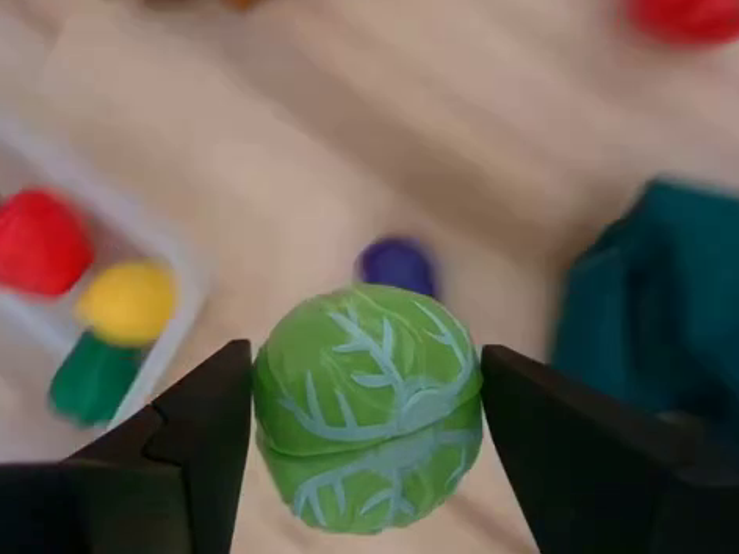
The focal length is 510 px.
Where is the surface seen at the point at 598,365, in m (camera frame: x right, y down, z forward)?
(0.097, 0.038, 0.226)

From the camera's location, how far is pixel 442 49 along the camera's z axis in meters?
0.24

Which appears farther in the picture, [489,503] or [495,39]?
[489,503]

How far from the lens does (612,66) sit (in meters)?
0.23

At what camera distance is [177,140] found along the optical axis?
267mm

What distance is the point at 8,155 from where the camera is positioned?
0.28 m

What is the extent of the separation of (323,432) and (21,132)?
11.72 inches

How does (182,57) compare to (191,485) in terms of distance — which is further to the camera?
(182,57)

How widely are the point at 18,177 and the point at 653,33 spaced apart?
13.38 inches

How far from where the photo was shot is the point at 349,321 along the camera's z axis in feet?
0.31

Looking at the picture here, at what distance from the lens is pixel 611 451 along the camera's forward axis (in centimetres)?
7.4

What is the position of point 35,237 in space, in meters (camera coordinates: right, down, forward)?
(-0.170, -0.020, 0.241)

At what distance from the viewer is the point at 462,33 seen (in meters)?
0.24

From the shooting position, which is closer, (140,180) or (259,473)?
(140,180)

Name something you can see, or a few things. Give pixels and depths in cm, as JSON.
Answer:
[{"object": "green cabbage toy", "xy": [367, 404], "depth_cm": 9.0}]

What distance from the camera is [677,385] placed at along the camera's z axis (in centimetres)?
22.6

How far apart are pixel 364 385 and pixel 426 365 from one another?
13 mm

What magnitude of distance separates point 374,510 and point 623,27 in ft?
0.75
